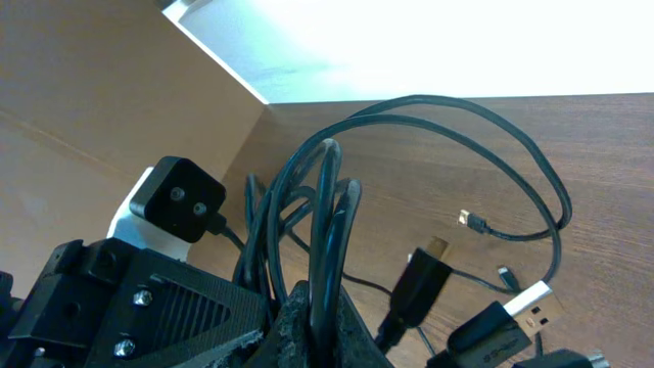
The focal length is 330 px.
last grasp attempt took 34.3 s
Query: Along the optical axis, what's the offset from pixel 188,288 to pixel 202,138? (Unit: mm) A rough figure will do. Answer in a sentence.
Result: Along the optical axis, pixel 202,138 lies beyond pixel 188,288 by 848 millimeters.
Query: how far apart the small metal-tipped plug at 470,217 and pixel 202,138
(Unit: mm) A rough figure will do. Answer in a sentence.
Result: A string stretched from the small metal-tipped plug at 470,217 to pixel 202,138 would measure 791 millimeters.
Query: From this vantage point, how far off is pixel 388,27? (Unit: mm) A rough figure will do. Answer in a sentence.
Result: The distance from the camera to pixel 388,27 is 563 millimeters.
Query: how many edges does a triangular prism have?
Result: 9 edges
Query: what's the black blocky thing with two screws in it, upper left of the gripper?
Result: It's a black gripper finger or bracket-like part with a cable running close beside it.
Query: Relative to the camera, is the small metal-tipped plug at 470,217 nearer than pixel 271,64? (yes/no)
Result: Yes
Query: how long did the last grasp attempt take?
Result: 34.3 s
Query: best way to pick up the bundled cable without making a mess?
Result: Grip the bundle where the loops come together and lift slowly so the loose ends don't snag.
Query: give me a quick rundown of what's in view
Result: A bundle of dark cables is bunched up near the gripper, with several connectors hanging loose over a brown wood-grain surface. Black gripper hardware with visible screws fills the lower left, and there's a very bright area along the top.
